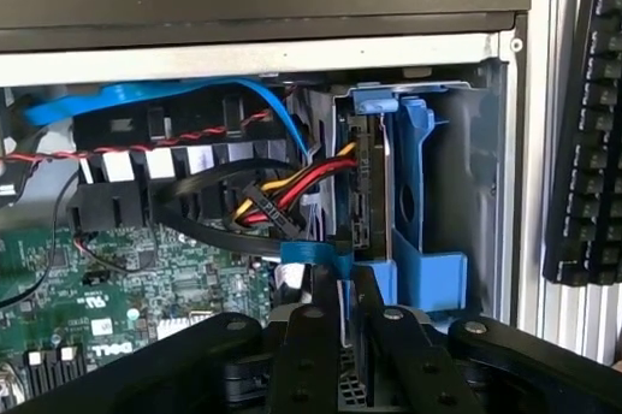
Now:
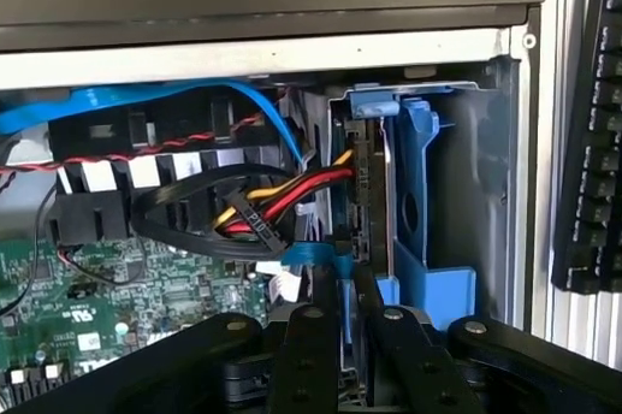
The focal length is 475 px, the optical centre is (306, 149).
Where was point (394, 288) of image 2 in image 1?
[391, 271]
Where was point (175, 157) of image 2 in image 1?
[189, 149]
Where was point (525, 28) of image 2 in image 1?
[512, 33]
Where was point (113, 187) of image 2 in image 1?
[131, 177]
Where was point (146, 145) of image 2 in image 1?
[163, 137]
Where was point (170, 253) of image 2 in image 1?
[179, 243]
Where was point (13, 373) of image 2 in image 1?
[31, 355]
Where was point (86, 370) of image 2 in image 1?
[97, 355]
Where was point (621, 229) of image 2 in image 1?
[609, 224]
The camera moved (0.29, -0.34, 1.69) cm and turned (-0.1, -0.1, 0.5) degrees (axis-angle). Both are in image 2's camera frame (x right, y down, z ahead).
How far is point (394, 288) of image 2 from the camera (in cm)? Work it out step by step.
In image 1: (391, 271)
Lens distortion: small
Corrected for the turn = (391, 271) rotated by (0.1, 0.1, -0.5) degrees = (393, 269)
Disparity in y = 269 − 288 = -19 px
Pixels from centre = 269 − 149 = 120 px
Depth = (focal length × move down − pixels from centre × move ahead) / disparity = (475 × (-0.34) − 120 × 1.69) / (-19) = (-161.5 − 202.8) / (-19) = -364.3 / (-19) = 19.2 cm
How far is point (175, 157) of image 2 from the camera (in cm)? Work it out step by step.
In image 1: (189, 149)
Lens distortion: small
Corrected for the turn = (189, 149) rotated by (0.1, 0.1, -0.5) degrees = (190, 149)
Disparity in x = 190 − 175 = 15 px
Pixels from centre = 190 − 306 = -116 px
Depth = (focal length × move right − pixels from centre × move ahead) / disparity = (475 × 0.29 − (-116) × 1.69) / 15 = (137.75 − (-196.04)) / 15 = 333.79 / 15 = 22.3 cm
